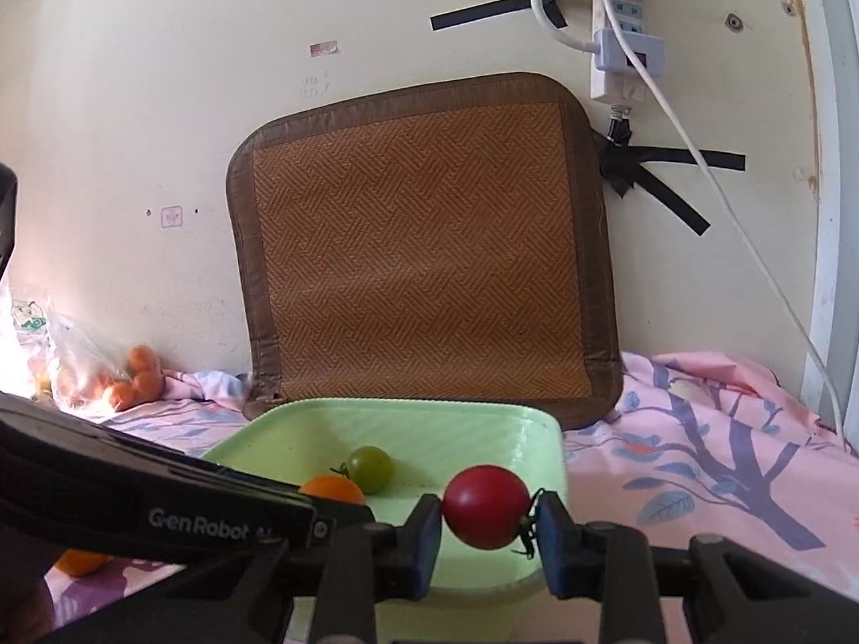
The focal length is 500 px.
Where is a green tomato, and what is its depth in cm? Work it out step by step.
Location: (369, 467)
Opposite edges: (351, 452), (387, 483)
Size in pixels = √((387 - 351)² + (483 - 452)²) = 48 px
True size ≈ 2.7 cm
Depth = focal length · true size / size in pixels = 500 · 2.7 / 48 = 28.1 cm
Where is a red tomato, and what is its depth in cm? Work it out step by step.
Location: (484, 503)
Opposite edges: (466, 543), (503, 468)
Size in pixels = √((503 - 466)² + (543 - 468)²) = 84 px
True size ≈ 2.3 cm
Depth = focal length · true size / size in pixels = 500 · 2.3 / 84 = 13.7 cm
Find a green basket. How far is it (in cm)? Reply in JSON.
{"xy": [477, 596], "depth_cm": 12.7}
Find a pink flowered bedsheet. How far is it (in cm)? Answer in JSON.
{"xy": [704, 445], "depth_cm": 35.7}
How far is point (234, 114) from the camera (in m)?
0.436
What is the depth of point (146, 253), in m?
0.481
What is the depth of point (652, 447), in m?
0.350
